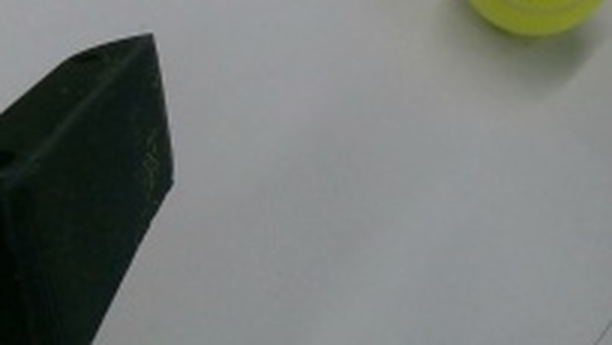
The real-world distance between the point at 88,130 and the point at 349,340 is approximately 148 mm.
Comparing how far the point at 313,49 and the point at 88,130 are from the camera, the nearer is the point at 88,130.
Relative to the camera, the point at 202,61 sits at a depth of 266 mm.
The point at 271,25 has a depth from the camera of 278 mm.
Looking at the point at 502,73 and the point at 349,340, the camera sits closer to the point at 349,340.
